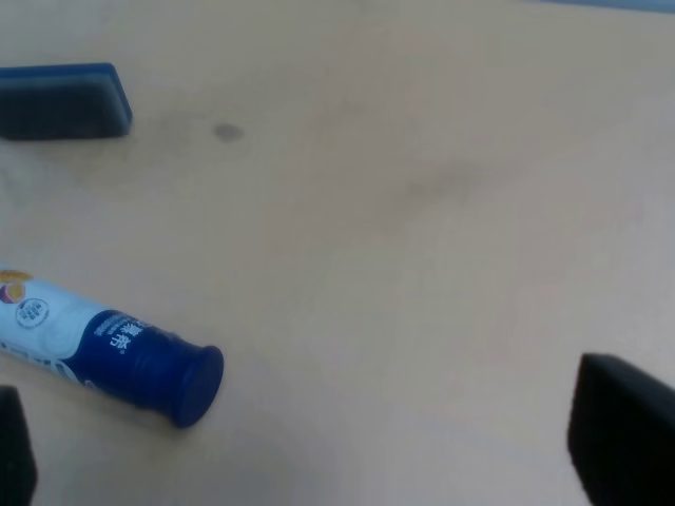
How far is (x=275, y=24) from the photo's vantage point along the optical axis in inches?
23.80

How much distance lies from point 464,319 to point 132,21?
434mm

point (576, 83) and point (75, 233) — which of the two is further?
point (576, 83)

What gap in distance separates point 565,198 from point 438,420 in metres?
0.196

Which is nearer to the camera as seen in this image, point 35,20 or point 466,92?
point 466,92

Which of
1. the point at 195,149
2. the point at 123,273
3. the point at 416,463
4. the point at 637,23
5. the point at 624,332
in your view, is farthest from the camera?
the point at 637,23

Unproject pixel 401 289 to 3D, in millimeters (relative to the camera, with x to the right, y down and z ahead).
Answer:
(38, 15, 433)

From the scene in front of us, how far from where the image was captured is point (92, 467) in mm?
374

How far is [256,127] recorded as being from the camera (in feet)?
1.732

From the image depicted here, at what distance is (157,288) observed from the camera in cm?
44.3

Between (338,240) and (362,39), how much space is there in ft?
0.744

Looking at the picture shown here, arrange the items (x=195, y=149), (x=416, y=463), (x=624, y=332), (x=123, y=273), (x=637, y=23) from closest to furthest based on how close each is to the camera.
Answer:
(x=416, y=463) < (x=624, y=332) < (x=123, y=273) < (x=195, y=149) < (x=637, y=23)

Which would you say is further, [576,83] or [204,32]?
[204,32]

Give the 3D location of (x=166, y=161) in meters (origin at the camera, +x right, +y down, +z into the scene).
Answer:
(-0.140, -0.082, 0.511)

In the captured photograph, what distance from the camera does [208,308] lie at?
0.431m

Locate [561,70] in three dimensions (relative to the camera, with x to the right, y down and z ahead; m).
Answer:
(0.183, -0.165, 0.549)

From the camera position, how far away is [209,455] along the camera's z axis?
374 millimetres

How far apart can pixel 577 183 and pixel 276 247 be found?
0.736ft

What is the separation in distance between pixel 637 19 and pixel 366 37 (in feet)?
0.792

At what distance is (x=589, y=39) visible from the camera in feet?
1.868

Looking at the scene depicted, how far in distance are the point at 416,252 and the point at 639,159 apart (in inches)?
7.42

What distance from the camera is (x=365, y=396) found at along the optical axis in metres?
0.390

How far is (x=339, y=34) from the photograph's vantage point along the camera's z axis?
59.2 cm
